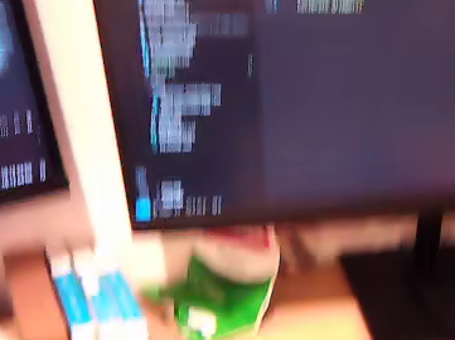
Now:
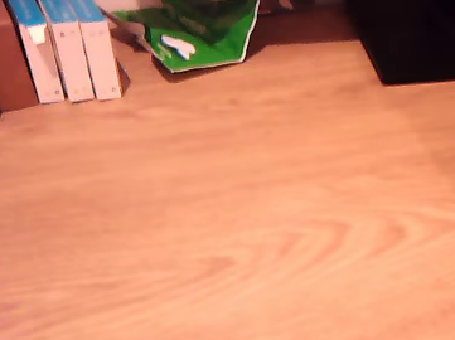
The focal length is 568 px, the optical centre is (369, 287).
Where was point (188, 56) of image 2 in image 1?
[210, 337]
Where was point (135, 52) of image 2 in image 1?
[164, 325]
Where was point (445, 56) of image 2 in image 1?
[428, 326]
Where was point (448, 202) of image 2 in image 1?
out of view
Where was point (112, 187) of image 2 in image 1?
out of view
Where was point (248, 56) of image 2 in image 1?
[261, 327]
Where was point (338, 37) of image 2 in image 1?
[337, 302]
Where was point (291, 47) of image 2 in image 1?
[297, 315]
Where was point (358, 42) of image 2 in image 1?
[354, 307]
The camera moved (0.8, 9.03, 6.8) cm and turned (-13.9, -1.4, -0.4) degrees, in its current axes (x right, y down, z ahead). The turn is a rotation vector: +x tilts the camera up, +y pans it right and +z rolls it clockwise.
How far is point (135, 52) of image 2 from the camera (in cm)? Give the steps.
In image 1: (164, 325)
Lens distortion: small
With the camera's turn undone = (164, 325) rotated by (13.9, 1.4, 0.4) degrees = (177, 185)
Shift in y = 185 - 52 = 133 px
Pixels from centre = 185 - 287 = -102 px
Depth = (focal length · move down - pixels from centre · move ahead) / shift = (568 · 9.03 - (-102) · 6.8) / 133 = (5129.04 - (-693.6)) / 133 = 5822.64 / 133 = 43.8 cm
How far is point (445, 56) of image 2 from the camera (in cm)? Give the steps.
In image 1: (428, 326)
Lens distortion: small
With the camera's turn undone = (428, 326) rotated by (13.9, 1.4, 0.4) degrees = (443, 188)
Shift in y = 188 - 56 = 132 px
Pixels from centre = 188 - 287 = -99 px
Depth = (focal length · move down - pixels from centre · move ahead) / shift = (568 · 9.03 - (-99) · 6.8) / 132 = (5129.04 - (-673.2)) / 132 = 5802.24 / 132 = 44.0 cm
